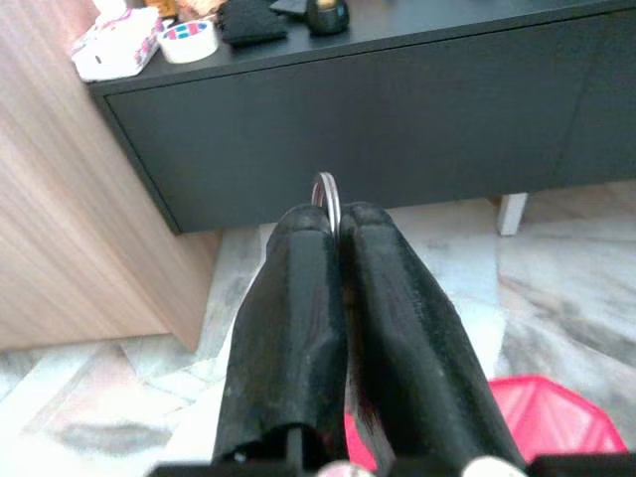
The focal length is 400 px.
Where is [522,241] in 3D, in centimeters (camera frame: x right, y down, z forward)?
(51.1, 2.0, 97.5)

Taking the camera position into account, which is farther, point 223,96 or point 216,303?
point 216,303

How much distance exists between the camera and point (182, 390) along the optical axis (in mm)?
863

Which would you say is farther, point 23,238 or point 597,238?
point 597,238

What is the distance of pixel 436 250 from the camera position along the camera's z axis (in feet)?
3.293

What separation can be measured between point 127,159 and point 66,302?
30.6cm

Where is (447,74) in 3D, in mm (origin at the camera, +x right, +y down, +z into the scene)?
(210, -253, 626)

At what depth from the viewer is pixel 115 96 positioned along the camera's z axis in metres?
0.647

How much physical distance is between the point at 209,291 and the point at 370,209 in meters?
0.989

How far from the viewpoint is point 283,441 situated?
2.25 inches

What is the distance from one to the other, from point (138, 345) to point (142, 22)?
703mm

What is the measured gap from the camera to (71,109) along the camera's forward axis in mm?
614

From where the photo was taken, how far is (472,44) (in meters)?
0.593

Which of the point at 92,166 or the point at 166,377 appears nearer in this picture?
the point at 92,166

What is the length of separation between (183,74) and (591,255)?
3.106 feet

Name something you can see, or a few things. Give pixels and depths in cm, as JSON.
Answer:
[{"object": "keys", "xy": [326, 194], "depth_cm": 9.2}]

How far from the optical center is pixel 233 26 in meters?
0.651

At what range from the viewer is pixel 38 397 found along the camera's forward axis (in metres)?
0.907
